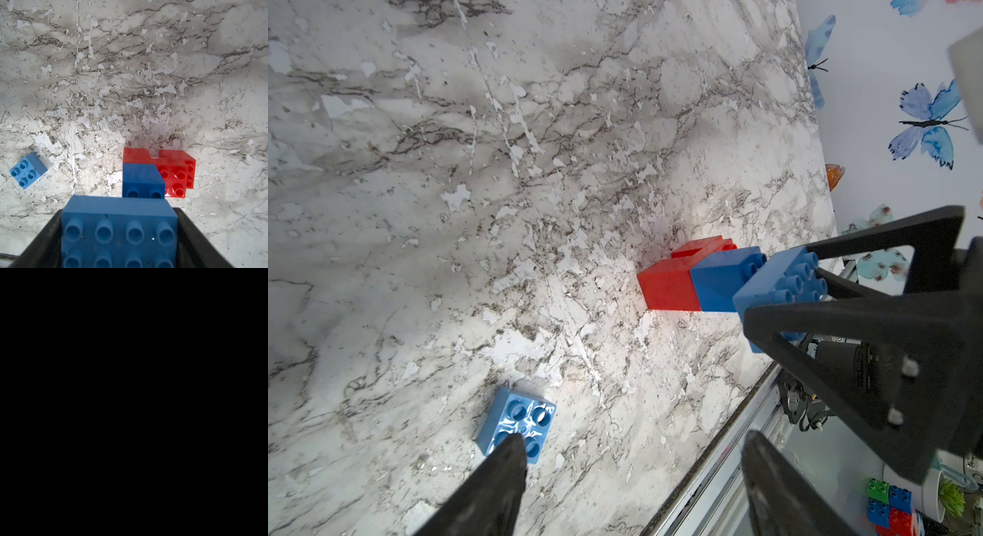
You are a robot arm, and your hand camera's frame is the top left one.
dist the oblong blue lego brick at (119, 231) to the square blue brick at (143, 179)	47 mm.
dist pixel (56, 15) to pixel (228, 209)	326 mm.
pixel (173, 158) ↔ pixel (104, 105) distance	102 mm.
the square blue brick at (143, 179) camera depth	111 mm.
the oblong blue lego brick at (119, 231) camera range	67 mm.
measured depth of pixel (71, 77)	185 mm.
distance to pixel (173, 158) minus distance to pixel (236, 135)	-36 mm.
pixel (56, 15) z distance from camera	172 mm.
